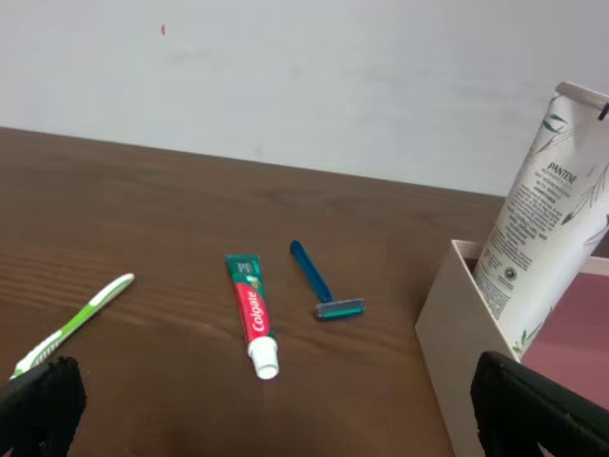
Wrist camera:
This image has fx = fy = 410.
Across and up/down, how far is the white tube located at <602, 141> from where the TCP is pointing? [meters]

The offset is 0.169 meters right and 0.022 meters up.

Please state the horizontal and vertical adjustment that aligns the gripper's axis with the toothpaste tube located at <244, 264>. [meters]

Aligning the claw with the toothpaste tube located at <244, 264> in the gripper frame takes 0.023 meters left and 0.128 meters down.

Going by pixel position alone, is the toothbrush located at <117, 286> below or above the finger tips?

The toothbrush located at <117, 286> appears above the finger tips in the image.

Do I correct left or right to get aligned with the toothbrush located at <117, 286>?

Left, that's it.

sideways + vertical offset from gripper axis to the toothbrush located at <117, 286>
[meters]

To center the toothbrush located at <117, 286> on the tool axis, the gripper moves 0.128 meters left and 0.124 meters down.

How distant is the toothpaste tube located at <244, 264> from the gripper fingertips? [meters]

Around 0.293 meters to the toothpaste tube located at <244, 264>.

